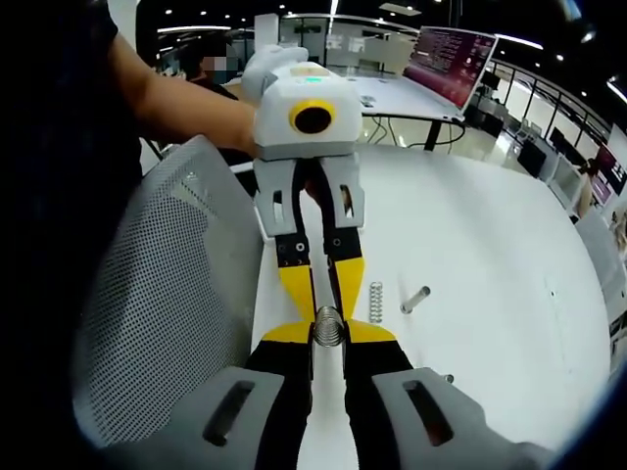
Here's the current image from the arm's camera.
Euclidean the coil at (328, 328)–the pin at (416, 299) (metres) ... 0.14
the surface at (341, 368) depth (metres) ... 0.19
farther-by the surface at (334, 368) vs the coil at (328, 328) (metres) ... 0.08
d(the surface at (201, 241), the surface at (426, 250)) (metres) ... 0.32
